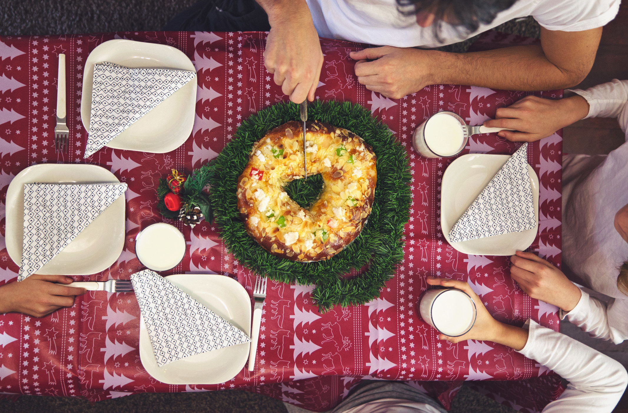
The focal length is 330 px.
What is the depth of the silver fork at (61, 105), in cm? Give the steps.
Edge pixels: (62, 53), (61, 152)
Real size: about 26.1 cm
Size in the image = sqrt((62 - 61)^2 + (152 - 53)^2) = 99 px
Depth = focal length * real size / size in the image = 330 * 26.1 / 99 = 87.0 cm
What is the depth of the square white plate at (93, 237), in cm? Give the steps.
Edge pixels: (5, 217), (125, 217)
Real size: about 31.5 cm
Size in the image = 125 - 5 = 120 px
Depth = focal length * real size / size in the image = 330 * 31.5 / 120 = 86.6 cm
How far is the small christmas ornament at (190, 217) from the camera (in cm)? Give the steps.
Edge pixels: (178, 217), (204, 217)
Real size: about 6.5 cm
Size in the image = 204 - 178 = 26 px
Depth = focal length * real size / size in the image = 330 * 6.5 / 26 = 82.5 cm
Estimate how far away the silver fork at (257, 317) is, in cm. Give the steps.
Edge pixels: (260, 277), (252, 370)
Real size: about 25.2 cm
Size in the image = sqrt((260 - 252)^2 + (370 - 277)^2) = 93 px
Depth = focal length * real size / size in the image = 330 * 25.2 / 93 = 89.4 cm
